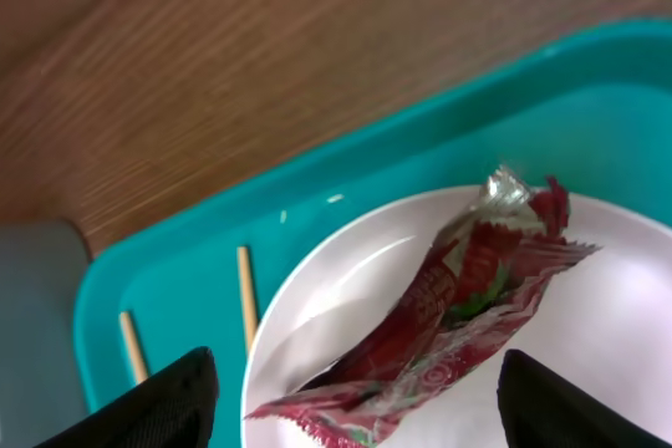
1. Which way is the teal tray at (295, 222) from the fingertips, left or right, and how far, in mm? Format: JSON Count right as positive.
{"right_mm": -27}
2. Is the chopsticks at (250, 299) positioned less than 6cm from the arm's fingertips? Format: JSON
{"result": false}
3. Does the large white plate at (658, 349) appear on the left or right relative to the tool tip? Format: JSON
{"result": "right"}
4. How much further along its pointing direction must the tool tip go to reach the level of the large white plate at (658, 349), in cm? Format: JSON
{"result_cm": 2.7}
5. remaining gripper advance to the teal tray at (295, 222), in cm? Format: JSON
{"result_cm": 8.7}
